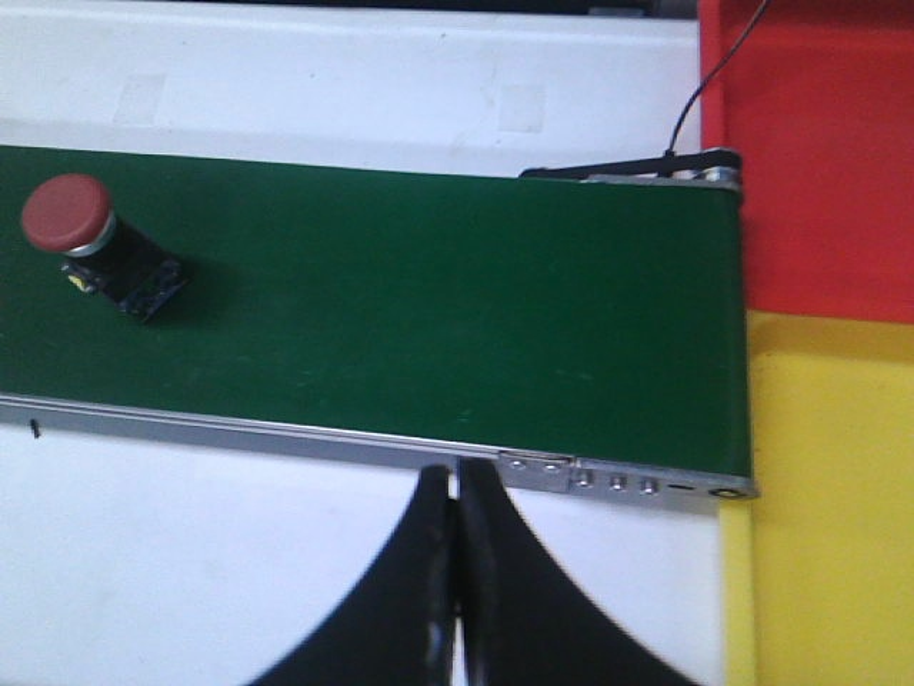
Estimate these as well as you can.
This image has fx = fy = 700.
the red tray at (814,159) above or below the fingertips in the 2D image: Above.
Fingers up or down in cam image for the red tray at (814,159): Up.
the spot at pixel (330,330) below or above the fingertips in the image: Above.
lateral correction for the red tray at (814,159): Right 22.0 cm.
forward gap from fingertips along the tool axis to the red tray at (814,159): 35.5 cm.
